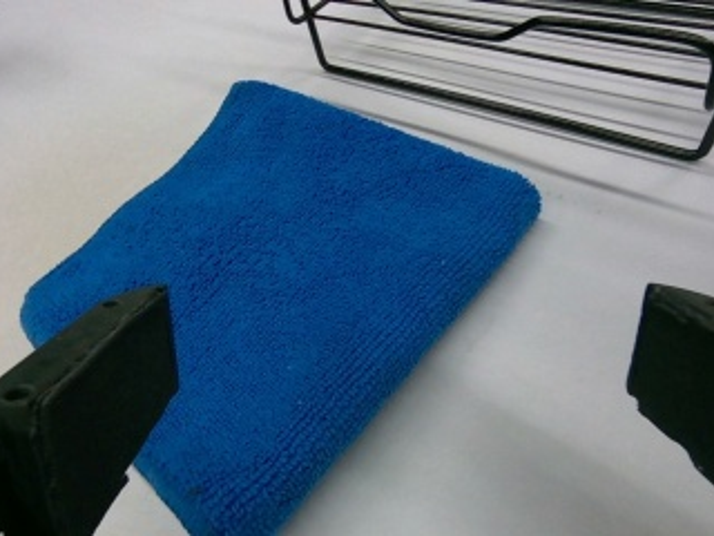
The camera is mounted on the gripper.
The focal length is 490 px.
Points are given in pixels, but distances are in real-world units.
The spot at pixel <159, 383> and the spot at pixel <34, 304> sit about 14.1 centimetres from each other.
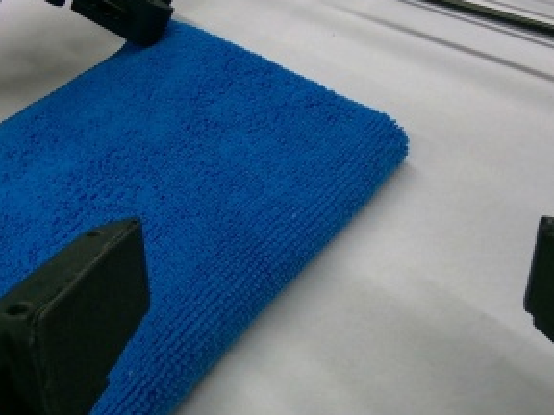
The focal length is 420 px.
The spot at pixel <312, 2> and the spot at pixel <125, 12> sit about 9.8 centimetres from each other.
